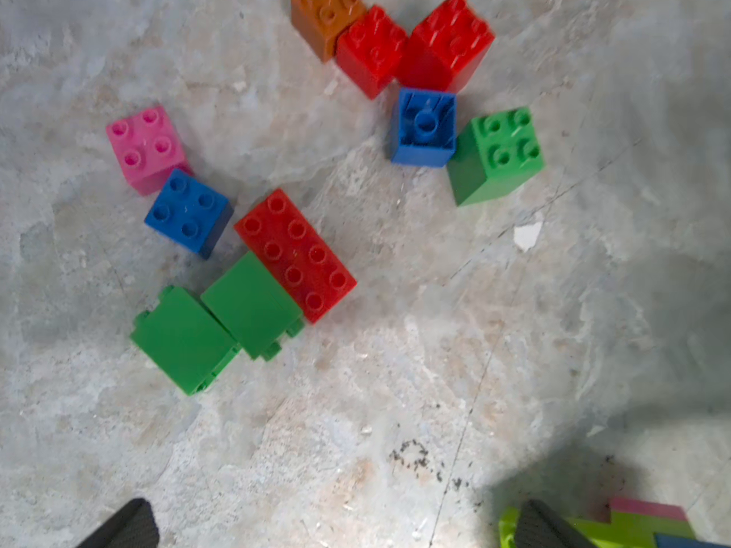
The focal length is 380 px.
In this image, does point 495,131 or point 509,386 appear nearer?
point 495,131

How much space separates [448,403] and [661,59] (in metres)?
0.255

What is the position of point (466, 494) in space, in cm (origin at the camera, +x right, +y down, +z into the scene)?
(5.5, 11.4, 21.0)

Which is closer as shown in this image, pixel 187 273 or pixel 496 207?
pixel 187 273

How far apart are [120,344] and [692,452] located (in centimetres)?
33.1

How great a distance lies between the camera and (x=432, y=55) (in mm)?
208

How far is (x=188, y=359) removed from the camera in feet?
0.555

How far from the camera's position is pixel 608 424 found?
22.9cm

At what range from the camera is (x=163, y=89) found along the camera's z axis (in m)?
0.220

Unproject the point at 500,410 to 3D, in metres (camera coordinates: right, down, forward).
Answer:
(0.075, 0.073, 0.220)

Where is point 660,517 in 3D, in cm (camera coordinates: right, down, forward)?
(14.7, 11.4, 19.8)

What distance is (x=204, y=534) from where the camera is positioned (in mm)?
186

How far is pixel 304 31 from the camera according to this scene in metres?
0.232

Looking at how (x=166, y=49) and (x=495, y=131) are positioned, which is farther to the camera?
(x=166, y=49)

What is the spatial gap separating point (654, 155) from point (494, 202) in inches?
4.41

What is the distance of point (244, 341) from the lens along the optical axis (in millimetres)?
174

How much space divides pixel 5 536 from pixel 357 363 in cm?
19.6

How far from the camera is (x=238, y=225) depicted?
195mm

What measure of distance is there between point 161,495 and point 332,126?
213 mm

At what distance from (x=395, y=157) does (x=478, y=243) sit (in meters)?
0.068

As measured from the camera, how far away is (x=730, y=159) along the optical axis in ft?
0.887
